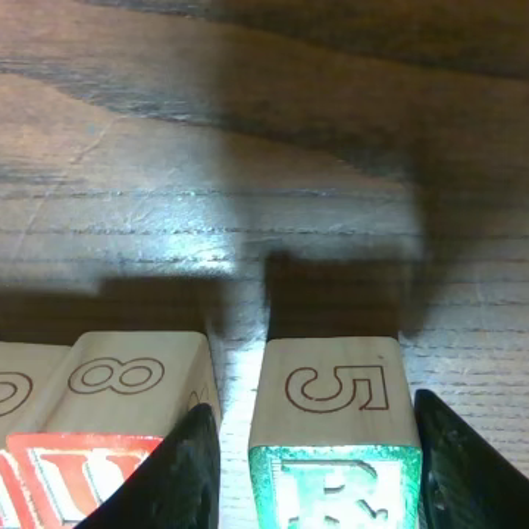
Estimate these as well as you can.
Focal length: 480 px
Input: What side-to-side motion aligns the claw with the cube at x=332, y=428? Reply in plain English.
Output: 0.6 centimetres to the right, more or less.
Input: To center the gripper's aim on the cube at x=332, y=428, which vertical direction in the camera picture? Reply in plain English.
Output: Direction: up.
